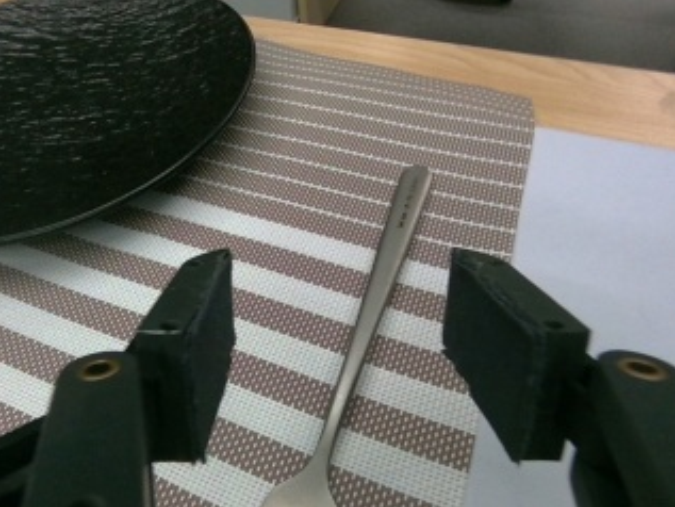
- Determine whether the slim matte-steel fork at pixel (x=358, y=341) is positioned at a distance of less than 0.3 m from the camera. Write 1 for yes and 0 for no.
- 1
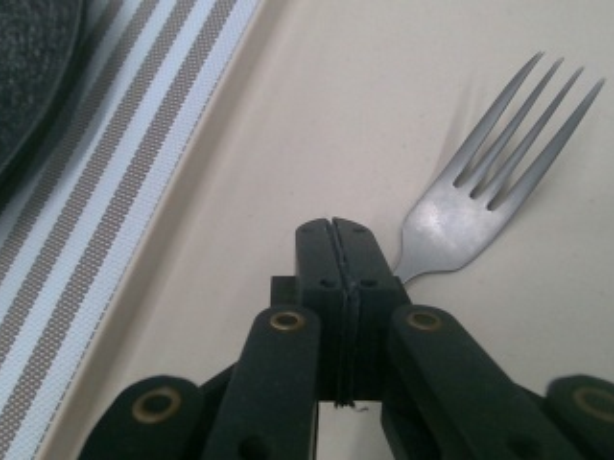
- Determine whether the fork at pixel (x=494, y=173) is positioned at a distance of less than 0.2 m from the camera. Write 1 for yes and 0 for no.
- 1
